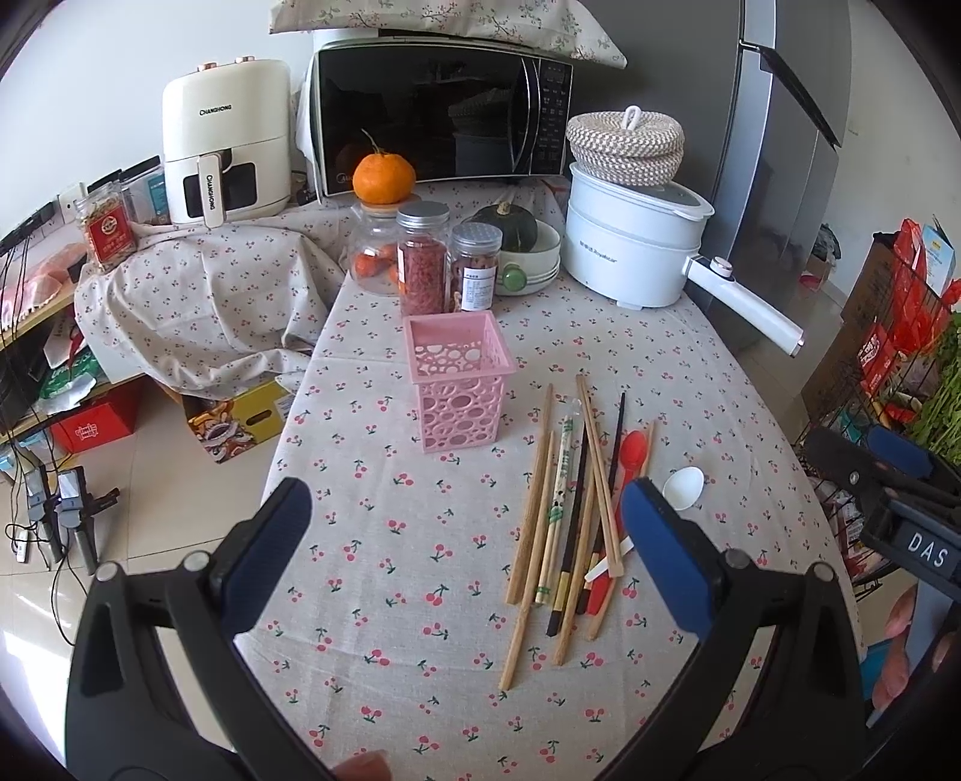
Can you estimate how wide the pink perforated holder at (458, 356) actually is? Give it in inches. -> 2.8
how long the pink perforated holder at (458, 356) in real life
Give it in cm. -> 11.8
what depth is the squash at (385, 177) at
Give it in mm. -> 403
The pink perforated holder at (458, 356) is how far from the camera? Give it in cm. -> 33.8
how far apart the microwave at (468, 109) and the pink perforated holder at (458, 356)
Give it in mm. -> 439
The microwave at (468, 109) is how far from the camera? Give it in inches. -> 19.1
